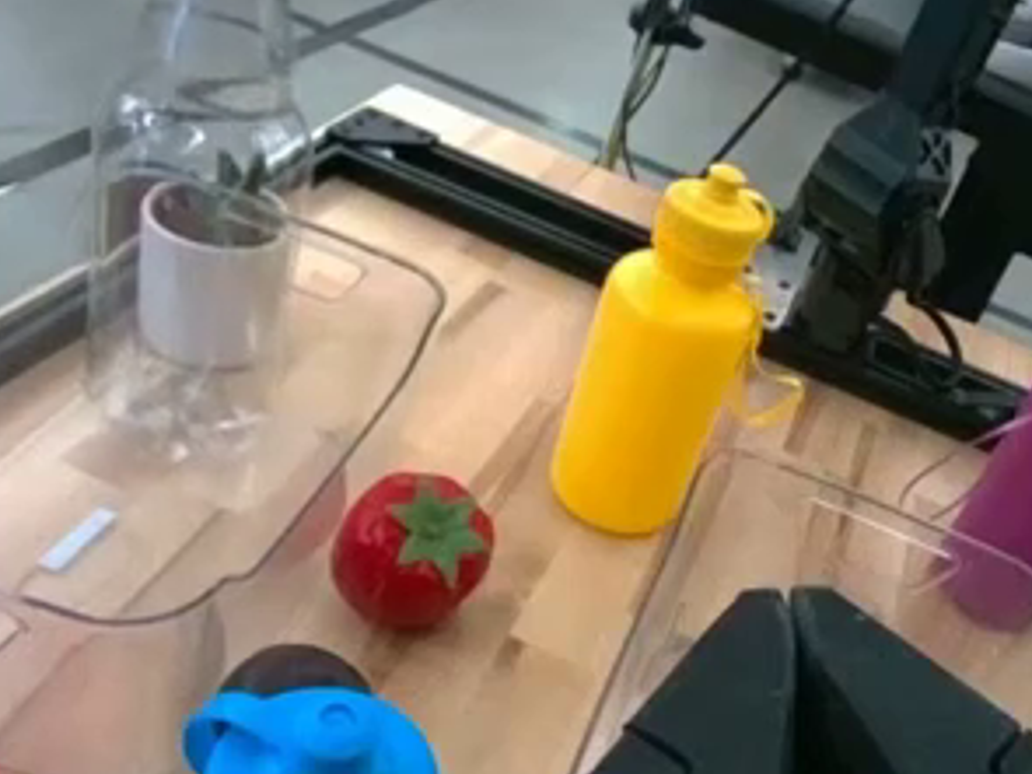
Counting objects from the left edge of the photo, would the cap at (x=715, y=215) be counted before the blue bottle at (x=309, y=758)?
A) no
B) yes
Answer: A
If the blue bottle at (x=309, y=758) gets towed away from the middle of the image, which side goes first, left or right?
A) left
B) right
Answer: A
Which side edge, left or right, could the cap at (x=715, y=215) reach only after the longer sideways trip?
A) right
B) left
Answer: B
If a point cloud filter discards everything nearer than a cutoff distance, which of the cap at (x=715, y=215) or the blue bottle at (x=309, y=758) could survive while the other is cut?
A) the cap
B) the blue bottle
Answer: A
